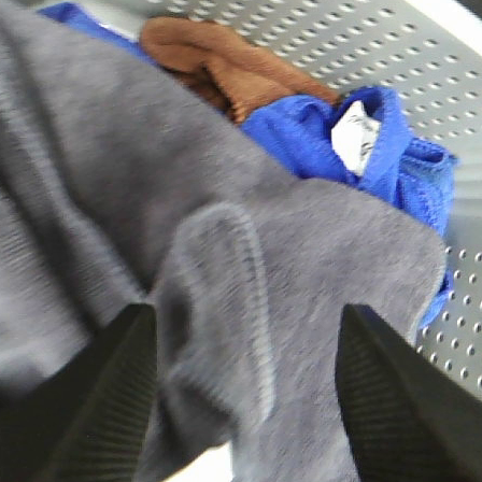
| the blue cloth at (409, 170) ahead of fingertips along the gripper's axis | 0.153 m. |
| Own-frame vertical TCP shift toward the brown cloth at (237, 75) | Up. |
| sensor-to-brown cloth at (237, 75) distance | 0.247 m. |
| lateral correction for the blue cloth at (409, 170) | Right. |
